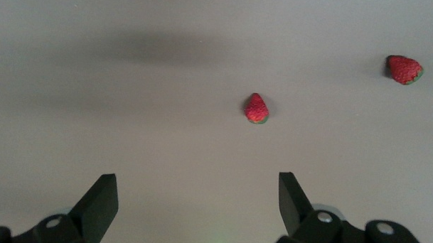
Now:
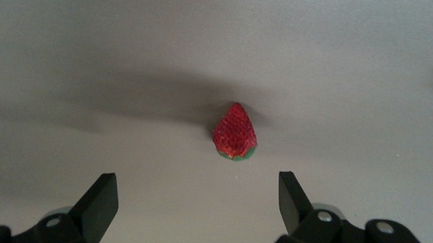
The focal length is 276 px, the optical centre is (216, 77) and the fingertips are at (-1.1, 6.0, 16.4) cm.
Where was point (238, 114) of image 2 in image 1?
[256, 99]
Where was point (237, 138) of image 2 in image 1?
[257, 111]
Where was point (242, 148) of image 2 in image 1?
[260, 116]
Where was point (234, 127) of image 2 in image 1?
[255, 106]
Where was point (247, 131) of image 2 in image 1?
[262, 107]
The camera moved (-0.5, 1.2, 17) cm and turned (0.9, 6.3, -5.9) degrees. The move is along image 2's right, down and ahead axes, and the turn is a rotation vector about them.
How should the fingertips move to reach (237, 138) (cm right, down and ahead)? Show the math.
In image 1: (257, 111)
Lens distortion: small, but the parallax is too slight for a reliable depth
Estimated depth ~ 18.6 cm
Right of the camera = (x - centre x) * depth / focal length = (237 - 216) * 18.6 / 276 = 1.4 cm
Down from the camera = (y - centre y) * depth / focal length = (138 - 77) * 18.6 / 276 = 4.1 cm
Offset = (right, down, depth) - fingertips = (1.4, 4.1, 18.6) - (-1.1, 6.0, 16.4) = (2.5, -1.9, 2.2) cm
Between the fingers? no
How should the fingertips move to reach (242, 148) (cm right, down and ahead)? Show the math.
In image 1: (260, 116)
Lens distortion: small
With the camera's turn undone = (260, 116) rotated by (-0.9, -6.3, 5.9) degrees = (225, 123)
Parallax in y = 123 - 148 = -25 px
Pixels from centre = 123 - 77 = 46 px
Depth = (focal length * move down - pixels from centre * move ahead) / parallax = (276 * 1.2 - 46 * 17) / (-25) = (331.2 - 782) / (-25) = -450.8 / (-25) = 18.0 cm
Right of the camera = (x - centre x) * depth / focal length = (242 - 216) * 18.0 / 276 = 1.7 cm
Down from the camera = (y - centre y) * depth / focal length = (148 - 77) * 18.0 / 276 = 4.6 cm
Offset = (right, down, depth) - fingertips = (1.7, 4.6, 18.0) - (-1.1, 6.0, 16.4) = (2.8, -1.4, 1.6) cm
Between the fingers? no
